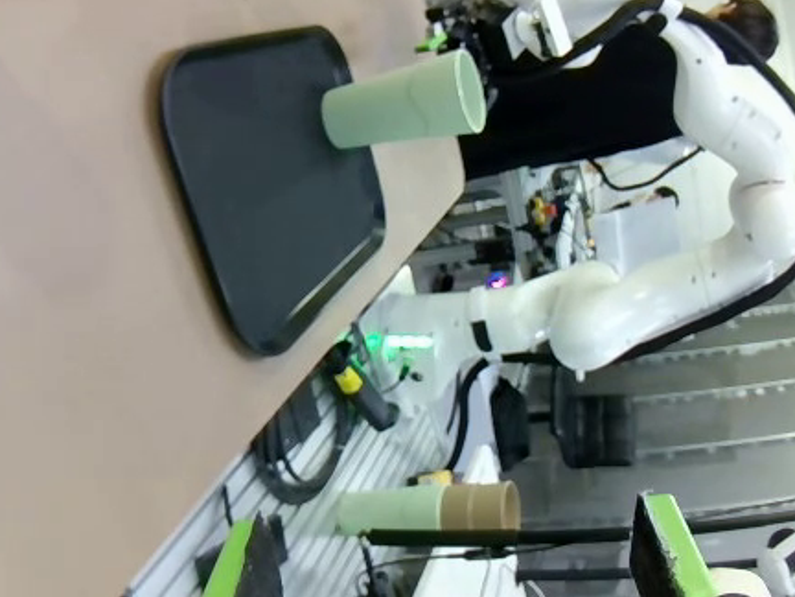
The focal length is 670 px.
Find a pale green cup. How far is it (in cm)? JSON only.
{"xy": [427, 98], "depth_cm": 64.5}
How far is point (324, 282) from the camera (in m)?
0.67
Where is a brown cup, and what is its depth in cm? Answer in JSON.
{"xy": [473, 507], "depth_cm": 83.7}
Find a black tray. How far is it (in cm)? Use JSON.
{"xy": [284, 207], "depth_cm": 61.4}
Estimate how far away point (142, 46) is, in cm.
44.9
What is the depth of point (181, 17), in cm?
49.1
